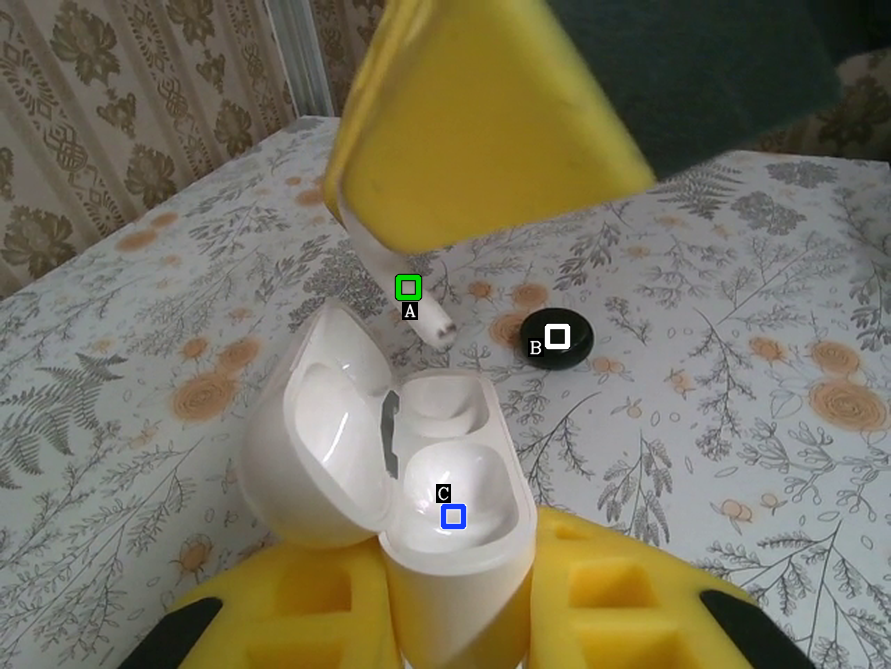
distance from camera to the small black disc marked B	351mm
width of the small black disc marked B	48mm
